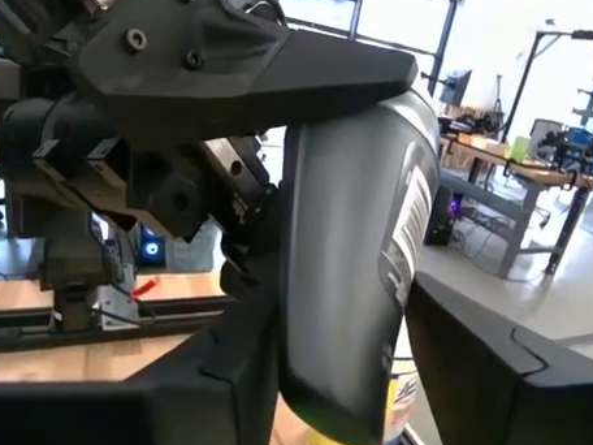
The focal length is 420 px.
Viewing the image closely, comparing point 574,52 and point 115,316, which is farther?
point 574,52

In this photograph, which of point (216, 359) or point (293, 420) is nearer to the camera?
point (216, 359)

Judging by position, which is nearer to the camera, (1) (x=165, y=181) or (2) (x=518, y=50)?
(1) (x=165, y=181)

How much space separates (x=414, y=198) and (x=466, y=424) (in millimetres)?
44

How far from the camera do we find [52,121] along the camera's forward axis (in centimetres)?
17.8

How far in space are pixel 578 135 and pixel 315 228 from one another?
4492 millimetres

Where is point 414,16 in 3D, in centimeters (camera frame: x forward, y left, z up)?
(452.5, -127.5, 222.9)

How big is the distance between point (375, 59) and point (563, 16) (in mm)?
5380

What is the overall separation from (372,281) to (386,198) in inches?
0.68

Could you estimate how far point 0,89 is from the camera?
23.8 cm

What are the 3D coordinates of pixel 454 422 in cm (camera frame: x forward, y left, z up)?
(7.8, -3.0, -3.8)

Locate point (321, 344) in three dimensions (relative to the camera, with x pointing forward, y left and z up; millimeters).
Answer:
(79, -5, -23)

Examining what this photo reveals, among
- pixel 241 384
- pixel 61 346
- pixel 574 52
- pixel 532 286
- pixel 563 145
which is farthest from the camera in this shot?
pixel 574 52

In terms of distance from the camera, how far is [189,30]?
4.70 inches

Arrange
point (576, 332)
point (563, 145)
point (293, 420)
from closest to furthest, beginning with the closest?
point (293, 420) → point (576, 332) → point (563, 145)

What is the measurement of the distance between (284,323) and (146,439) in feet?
0.156

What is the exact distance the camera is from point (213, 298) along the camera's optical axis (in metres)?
0.742

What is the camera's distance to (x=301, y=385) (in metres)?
0.079

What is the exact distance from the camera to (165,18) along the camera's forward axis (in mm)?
116

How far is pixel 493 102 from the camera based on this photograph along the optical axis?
4457 millimetres

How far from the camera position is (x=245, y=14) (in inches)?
4.47

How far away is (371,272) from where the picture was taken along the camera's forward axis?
0.083 m

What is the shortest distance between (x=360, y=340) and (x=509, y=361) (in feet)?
0.088
